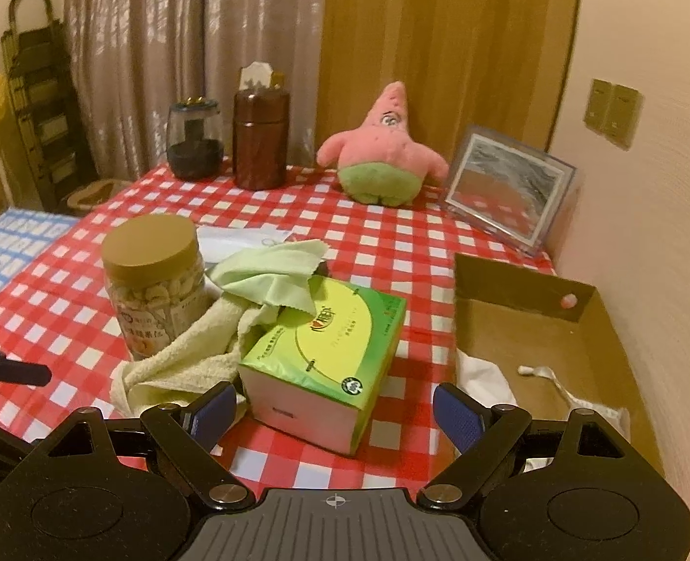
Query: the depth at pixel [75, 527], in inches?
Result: around 1.5in
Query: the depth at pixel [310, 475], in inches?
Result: around 10.3in
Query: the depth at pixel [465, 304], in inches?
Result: around 17.8in
